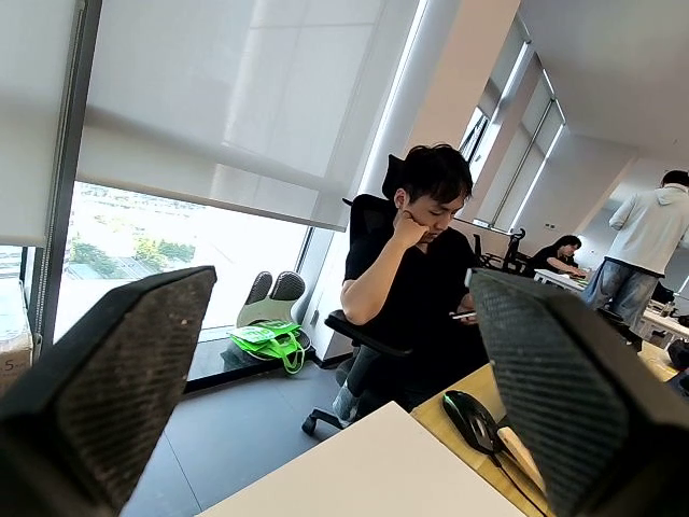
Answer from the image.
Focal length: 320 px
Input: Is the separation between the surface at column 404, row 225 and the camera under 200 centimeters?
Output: Yes
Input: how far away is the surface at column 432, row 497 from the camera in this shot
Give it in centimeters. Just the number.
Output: 33.9
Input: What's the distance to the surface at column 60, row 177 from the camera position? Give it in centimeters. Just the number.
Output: 78.3
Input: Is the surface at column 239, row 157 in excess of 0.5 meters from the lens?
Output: Yes
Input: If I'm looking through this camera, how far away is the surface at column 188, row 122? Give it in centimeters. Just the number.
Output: 100.7
